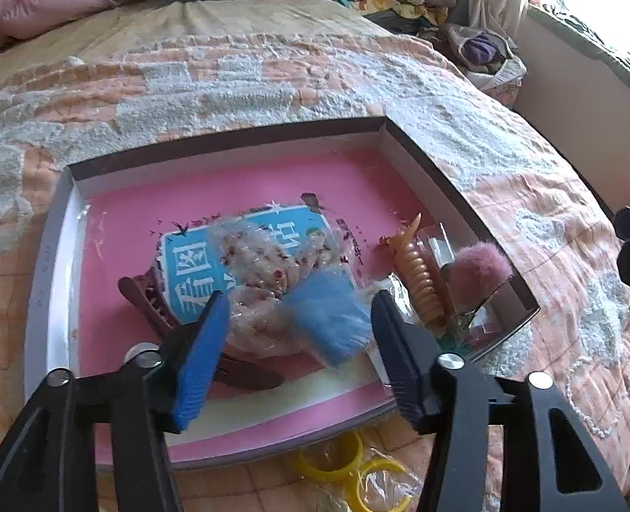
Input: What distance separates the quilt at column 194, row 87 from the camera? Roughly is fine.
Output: 35 cm
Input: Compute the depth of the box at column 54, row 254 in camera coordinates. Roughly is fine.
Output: 17 cm
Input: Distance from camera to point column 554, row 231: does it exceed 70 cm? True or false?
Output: False
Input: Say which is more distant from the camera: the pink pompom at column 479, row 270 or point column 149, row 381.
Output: The pink pompom at column 479, row 270
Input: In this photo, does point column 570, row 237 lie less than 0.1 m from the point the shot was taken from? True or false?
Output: False
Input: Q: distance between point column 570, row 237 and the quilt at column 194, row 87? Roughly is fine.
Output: 49 cm
